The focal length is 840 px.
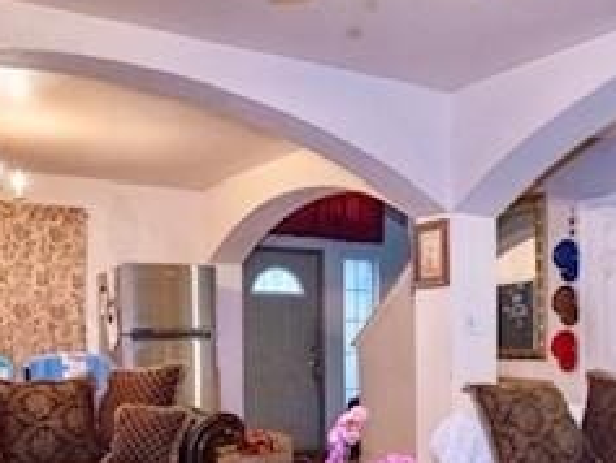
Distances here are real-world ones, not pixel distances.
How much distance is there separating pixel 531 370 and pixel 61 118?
3557 mm

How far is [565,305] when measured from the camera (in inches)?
229

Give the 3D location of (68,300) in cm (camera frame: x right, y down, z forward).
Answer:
(-192, 61, 746)

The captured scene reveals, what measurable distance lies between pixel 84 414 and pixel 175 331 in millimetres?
2370

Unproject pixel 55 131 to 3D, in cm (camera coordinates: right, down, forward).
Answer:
(-159, -61, 609)

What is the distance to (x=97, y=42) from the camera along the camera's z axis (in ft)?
13.0

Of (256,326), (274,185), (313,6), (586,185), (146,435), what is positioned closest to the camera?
(313,6)

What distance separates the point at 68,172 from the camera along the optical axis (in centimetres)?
758

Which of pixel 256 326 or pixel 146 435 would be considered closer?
pixel 146 435

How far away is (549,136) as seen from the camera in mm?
4188

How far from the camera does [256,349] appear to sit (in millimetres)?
8698

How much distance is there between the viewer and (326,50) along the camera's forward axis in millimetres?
4266

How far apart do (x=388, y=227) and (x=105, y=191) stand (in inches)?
120

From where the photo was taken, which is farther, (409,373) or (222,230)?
(222,230)

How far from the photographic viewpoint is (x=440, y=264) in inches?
190

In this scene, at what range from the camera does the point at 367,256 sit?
31.0 feet

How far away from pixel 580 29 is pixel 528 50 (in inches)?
13.9

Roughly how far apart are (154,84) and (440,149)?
1.56 meters

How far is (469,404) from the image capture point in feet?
13.0

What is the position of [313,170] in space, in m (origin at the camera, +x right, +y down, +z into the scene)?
(0.07, -0.42, 6.33)

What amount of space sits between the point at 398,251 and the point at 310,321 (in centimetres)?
134

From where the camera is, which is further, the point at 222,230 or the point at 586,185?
the point at 222,230

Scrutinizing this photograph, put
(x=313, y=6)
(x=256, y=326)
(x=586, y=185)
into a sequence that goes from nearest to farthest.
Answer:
1. (x=313, y=6)
2. (x=586, y=185)
3. (x=256, y=326)
